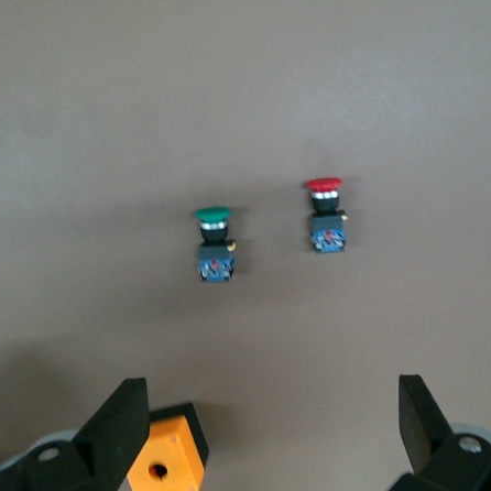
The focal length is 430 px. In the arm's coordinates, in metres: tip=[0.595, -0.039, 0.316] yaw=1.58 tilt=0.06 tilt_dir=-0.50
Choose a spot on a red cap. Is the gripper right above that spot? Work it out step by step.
Red cap: pixel (327, 183)
Spot straight below the gripper: (297, 233)
Gap right in the image ≈ 0.034 m
Gap up in the image ≈ 0.059 m
Image right, in the arm's axes = (cos(yaw), sin(yaw)) = (cos(1.58), sin(1.58)) = (-0.009, 1.000)
Image up, in the arm's axes = (-sin(yaw), cos(yaw)) = (-1.000, -0.009)
Move = gap right × image right + gap up × image up = 0.034 × (-0.009, 1.000) + 0.059 × (-1.000, -0.009) = (-0.059, 0.033) m
New position = tip + move = (0.595, -0.039) + (-0.059, 0.033) = (0.536, -0.006) m
Length of the move = √((-0.059)² + 0.033²) = 0.068 m
Lined up (within 0.02 m)? 0.068 ≥ 0.02, so no
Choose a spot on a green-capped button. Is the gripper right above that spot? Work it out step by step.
Green-capped button: pixel (215, 215)
Spot straight below the gripper: (297, 233)
Gap right in the image ≈ -0.087 m
Gap up in the image ≈ 0.027 m
Image right, in the arm's axes = (cos(yaw), sin(yaw)) = (cos(1.58), sin(1.58)) = (-0.009, 1.000)
Image up, in the arm's axes = (-sin(yaw), cos(yaw)) = (-1.000, -0.009)
Move = gap right × image right + gap up × image up = -0.087 × (-0.009, 1.000) + 0.027 × (-1.000, -0.009) = (-0.026, -0.087) m
New position = tip + move = (0.595, -0.039) + (-0.026, -0.087) = (0.569, -0.126) m
Length of the move = √((-0.026)² + (-0.087)²) = 0.091 m
Lined up (within 0.02 m)? 0.091 ≥ 0.02, so no
